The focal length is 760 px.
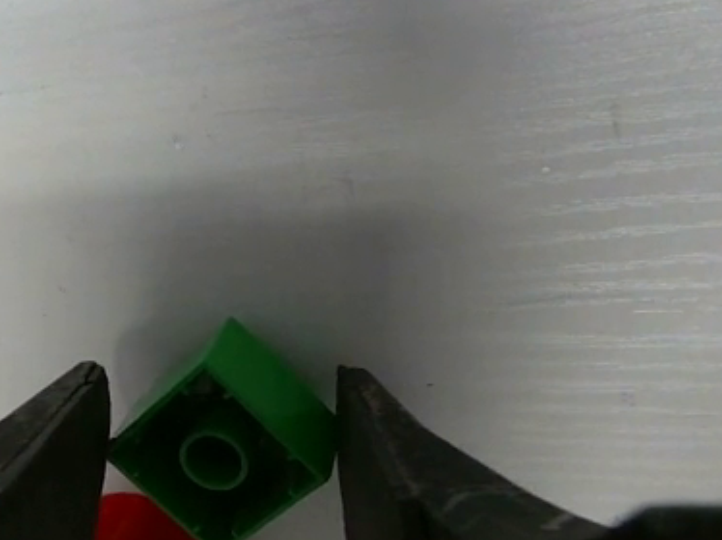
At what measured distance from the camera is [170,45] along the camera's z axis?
133 millimetres

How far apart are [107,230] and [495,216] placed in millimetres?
75

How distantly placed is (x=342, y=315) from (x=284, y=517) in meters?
0.05

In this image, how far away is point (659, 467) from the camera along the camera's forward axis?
6.03 inches

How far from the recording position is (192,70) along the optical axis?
0.13 m

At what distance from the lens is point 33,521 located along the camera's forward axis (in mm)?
88

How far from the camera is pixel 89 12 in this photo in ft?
0.43

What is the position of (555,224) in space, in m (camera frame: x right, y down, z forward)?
(0.033, -0.008, 0.138)

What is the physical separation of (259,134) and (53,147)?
0.04m

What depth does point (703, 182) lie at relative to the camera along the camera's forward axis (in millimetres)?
133

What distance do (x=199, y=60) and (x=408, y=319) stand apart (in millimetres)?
61

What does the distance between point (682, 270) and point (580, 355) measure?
0.90 inches

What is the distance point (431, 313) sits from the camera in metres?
0.15

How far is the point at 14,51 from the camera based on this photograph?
0.14m

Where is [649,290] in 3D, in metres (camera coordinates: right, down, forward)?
(0.050, 0.004, 0.140)

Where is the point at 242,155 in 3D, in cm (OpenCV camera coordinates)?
(-2.2, -2.1, 13.9)

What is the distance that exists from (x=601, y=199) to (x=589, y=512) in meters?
0.07

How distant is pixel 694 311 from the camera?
5.55 inches
